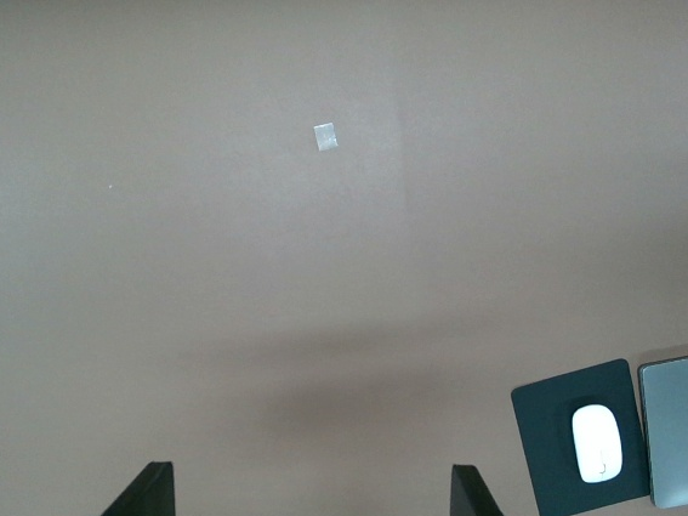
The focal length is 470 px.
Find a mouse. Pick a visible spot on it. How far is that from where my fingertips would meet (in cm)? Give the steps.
Where the fingertips would meet: pixel (314, 474), depth: about 16.4 cm
Mouse: pixel (595, 425), depth: about 62.1 cm
Ahead = object depth - fingertip depth = 62.1 - 16.4 = 45.7 cm
Right of the fingertips: about 34.5 cm
Down from the fingertips: about 10.9 cm
Total distance = sqrt(ahead^2 + right^2 + down^2) = sqrt(45.7^2 + 34.5^2 + 10.9^2) = 58.3 cm
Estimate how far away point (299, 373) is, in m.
0.630
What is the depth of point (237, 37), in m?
0.563
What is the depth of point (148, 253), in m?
0.606
